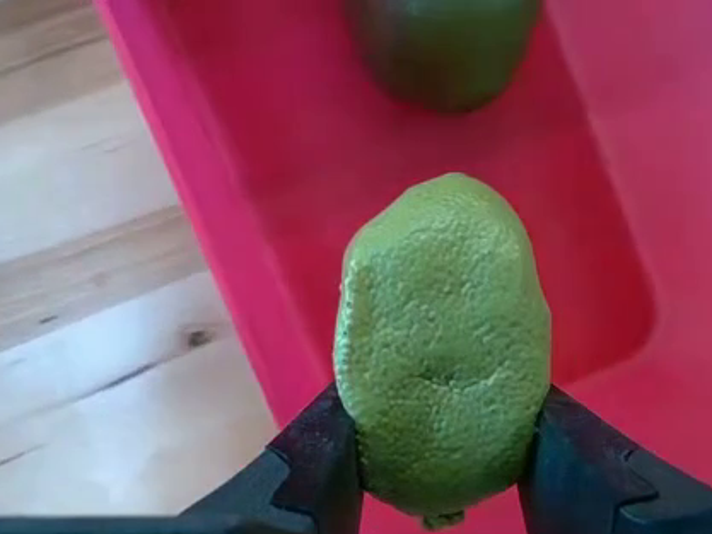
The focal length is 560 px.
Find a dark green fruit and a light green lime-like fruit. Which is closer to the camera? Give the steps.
Dark green fruit: at (444, 45), depth ≈ 13.6 cm
Light green lime-like fruit: at (441, 347), depth ≈ 8.8 cm
Depths: 8.8 < 13.6
Answer: light green lime-like fruit
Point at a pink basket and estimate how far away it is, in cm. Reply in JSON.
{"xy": [653, 145], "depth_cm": 17.9}
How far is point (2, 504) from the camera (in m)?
0.16
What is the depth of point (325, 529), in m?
0.07
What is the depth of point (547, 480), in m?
0.08
